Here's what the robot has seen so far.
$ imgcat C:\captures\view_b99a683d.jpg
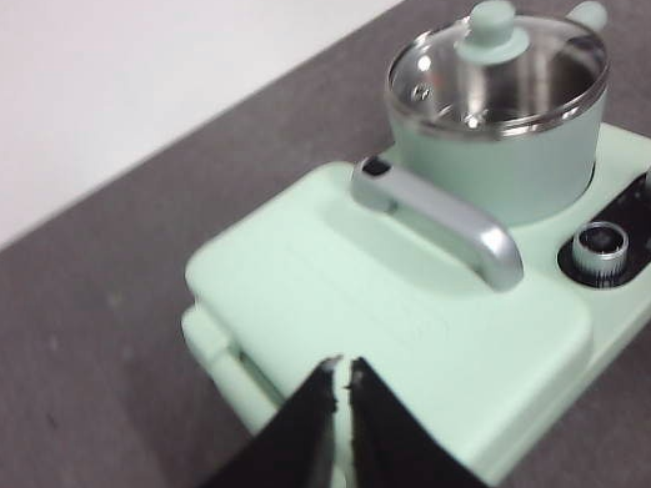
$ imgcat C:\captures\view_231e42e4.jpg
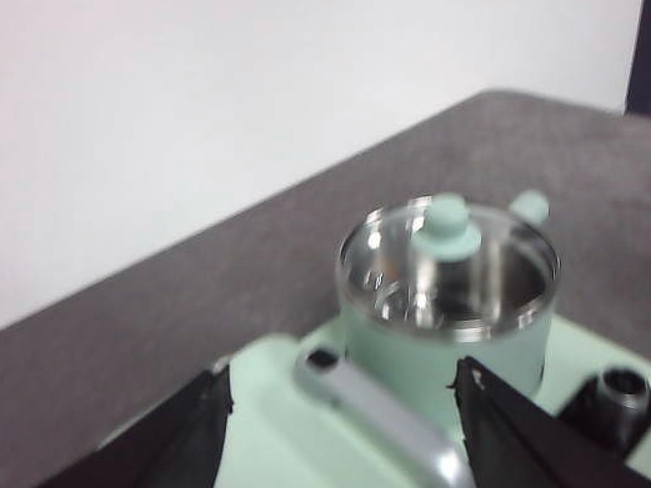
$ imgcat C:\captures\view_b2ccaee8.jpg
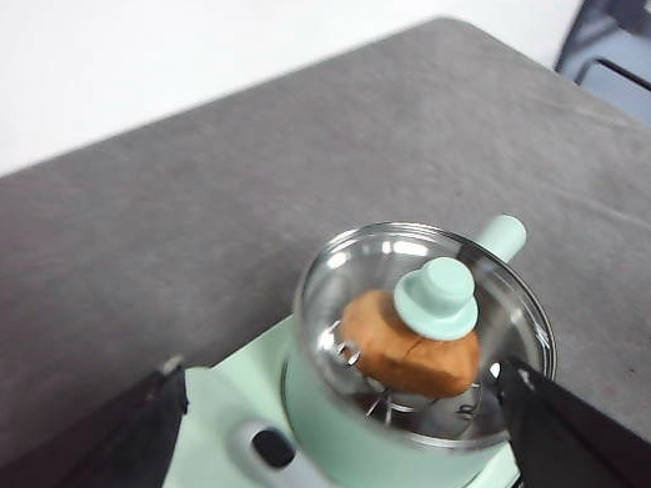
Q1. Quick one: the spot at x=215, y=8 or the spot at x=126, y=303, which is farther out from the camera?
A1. That's the spot at x=215, y=8.

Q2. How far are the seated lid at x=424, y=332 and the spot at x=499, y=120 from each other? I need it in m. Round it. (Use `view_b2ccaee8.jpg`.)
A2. Looks like 0.54 meters.

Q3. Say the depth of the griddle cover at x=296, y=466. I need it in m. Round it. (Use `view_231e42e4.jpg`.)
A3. It's roughly 0.35 meters from the lens.

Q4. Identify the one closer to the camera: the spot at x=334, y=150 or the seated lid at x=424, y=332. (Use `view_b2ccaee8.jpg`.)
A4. The seated lid at x=424, y=332 is the nearer one.

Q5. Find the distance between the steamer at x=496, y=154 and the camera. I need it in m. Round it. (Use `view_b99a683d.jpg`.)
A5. 0.37 meters, roughly.

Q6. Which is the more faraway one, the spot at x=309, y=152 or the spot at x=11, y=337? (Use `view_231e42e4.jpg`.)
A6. The spot at x=309, y=152 is more distant.

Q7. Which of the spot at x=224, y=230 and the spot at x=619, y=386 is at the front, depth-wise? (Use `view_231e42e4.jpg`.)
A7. Going with the spot at x=619, y=386.

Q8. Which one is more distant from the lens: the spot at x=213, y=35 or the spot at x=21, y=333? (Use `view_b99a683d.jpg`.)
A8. Probably the spot at x=213, y=35.

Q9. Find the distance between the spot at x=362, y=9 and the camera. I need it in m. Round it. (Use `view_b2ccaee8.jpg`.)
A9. Close to 0.79 meters.

